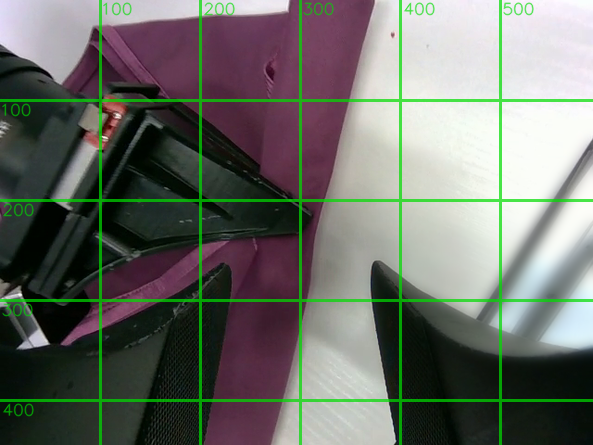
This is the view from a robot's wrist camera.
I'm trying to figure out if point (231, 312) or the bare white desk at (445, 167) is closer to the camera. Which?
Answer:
Pretty sure it's the bare white desk at (445, 167).
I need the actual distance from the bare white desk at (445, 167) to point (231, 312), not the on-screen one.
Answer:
5.1 inches or so.
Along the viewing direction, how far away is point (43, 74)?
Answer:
Estimated at 6.2 inches.
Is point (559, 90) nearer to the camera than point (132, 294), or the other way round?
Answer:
Point (559, 90).
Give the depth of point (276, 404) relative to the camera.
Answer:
The depth is 7.4 inches.
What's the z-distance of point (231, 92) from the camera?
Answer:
The camera is 7.8 inches from point (231, 92).
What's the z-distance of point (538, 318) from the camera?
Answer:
Approximately 5.6 inches.
